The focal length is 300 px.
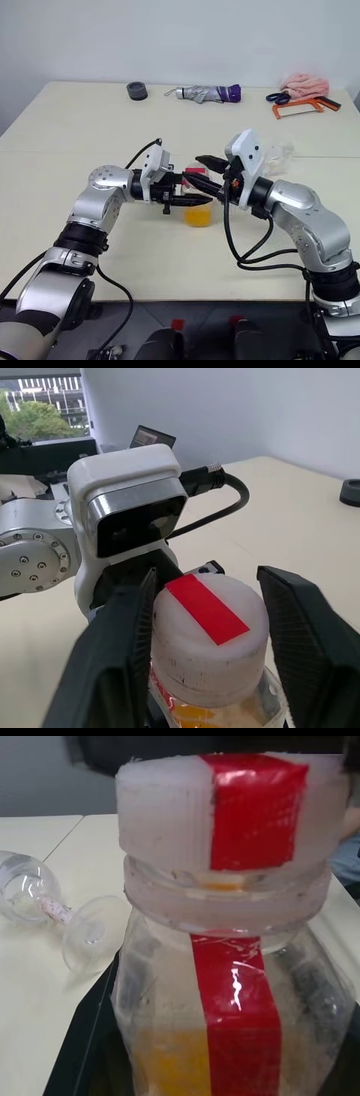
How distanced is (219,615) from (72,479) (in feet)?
0.253

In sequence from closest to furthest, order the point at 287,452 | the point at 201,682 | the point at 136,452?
the point at 201,682 → the point at 136,452 → the point at 287,452

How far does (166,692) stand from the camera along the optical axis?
0.102 meters

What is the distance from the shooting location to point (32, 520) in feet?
0.635

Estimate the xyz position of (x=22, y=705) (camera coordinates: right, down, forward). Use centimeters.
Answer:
(-13.4, 13.5, 24.7)

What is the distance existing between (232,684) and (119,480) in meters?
0.083

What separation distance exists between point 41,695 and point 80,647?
0.236 m

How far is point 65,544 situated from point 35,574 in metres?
0.030

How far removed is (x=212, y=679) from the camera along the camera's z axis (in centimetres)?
8.6

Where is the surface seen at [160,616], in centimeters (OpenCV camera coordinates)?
(-0.7, 2.3, 9.7)

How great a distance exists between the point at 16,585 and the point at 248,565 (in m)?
0.294

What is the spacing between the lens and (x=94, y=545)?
0.129m

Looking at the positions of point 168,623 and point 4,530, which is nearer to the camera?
point 168,623

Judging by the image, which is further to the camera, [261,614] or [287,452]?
[287,452]

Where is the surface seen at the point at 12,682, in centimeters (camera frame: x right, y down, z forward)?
(-15.4, 12.4, 26.6)

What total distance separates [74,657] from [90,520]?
6.3 centimetres

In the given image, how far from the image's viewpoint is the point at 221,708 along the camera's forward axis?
9.4cm

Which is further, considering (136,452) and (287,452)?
(287,452)

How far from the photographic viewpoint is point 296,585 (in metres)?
0.085

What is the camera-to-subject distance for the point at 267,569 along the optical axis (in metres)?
0.104

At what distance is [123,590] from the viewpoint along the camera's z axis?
0.292ft

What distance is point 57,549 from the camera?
7.72 inches

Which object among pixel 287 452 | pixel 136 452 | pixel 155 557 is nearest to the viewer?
pixel 136 452
